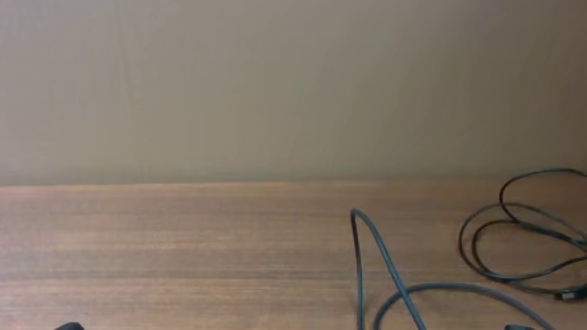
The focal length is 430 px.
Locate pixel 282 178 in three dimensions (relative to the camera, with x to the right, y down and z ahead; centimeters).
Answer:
(-1.6, 2.2, 65.8)

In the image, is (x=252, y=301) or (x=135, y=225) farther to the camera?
(x=135, y=225)

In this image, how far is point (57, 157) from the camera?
25.34 inches

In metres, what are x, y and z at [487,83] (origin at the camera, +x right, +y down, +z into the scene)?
(0.272, -0.114, 0.604)

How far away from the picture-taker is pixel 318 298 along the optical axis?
1.278ft

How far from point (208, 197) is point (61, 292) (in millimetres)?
224

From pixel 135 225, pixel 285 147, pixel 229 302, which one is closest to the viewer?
pixel 229 302

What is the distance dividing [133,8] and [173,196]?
24.9cm

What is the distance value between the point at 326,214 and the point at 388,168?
16.4 cm

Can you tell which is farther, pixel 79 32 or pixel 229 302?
pixel 79 32

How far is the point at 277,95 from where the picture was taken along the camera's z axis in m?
0.609

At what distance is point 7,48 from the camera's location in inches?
22.99

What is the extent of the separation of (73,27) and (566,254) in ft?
2.128

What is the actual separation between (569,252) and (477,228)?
0.095m

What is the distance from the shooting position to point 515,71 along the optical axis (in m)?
0.597

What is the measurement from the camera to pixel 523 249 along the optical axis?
0.454 meters

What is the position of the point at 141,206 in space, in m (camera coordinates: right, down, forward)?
(-0.200, 0.056, 0.569)

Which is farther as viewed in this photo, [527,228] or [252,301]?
[527,228]

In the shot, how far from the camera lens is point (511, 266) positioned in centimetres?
42.4

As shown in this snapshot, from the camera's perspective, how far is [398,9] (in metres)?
0.568

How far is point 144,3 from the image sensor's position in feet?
1.850

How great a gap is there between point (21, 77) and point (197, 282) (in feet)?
1.333

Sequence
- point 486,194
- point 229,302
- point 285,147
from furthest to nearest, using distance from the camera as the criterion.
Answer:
point 285,147
point 486,194
point 229,302
